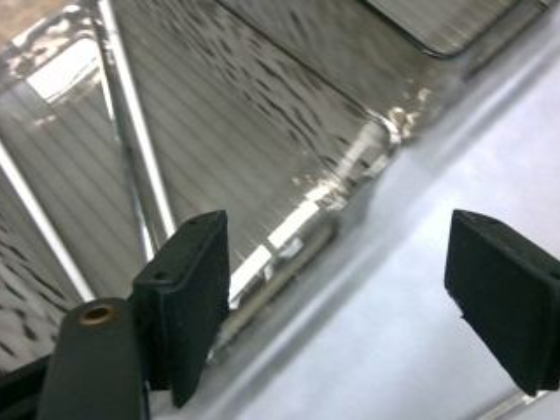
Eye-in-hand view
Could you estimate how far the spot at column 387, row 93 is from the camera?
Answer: Around 7.5 in.
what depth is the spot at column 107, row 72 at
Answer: Around 10.1 in.
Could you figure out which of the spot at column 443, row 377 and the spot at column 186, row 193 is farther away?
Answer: The spot at column 186, row 193.
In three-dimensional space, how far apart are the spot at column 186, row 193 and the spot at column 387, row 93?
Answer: Around 4.8 in.
